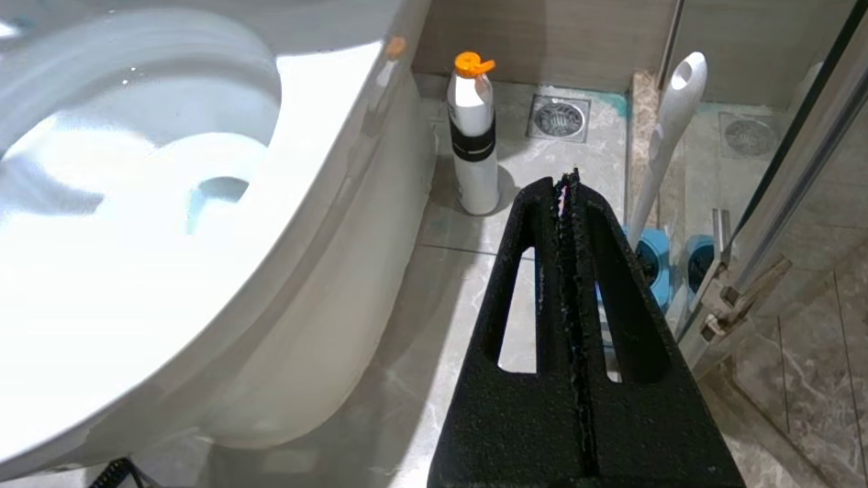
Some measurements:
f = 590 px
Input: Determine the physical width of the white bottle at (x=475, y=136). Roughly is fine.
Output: Something like 6 centimetres.
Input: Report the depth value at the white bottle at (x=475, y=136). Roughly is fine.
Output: Looks like 73 centimetres.
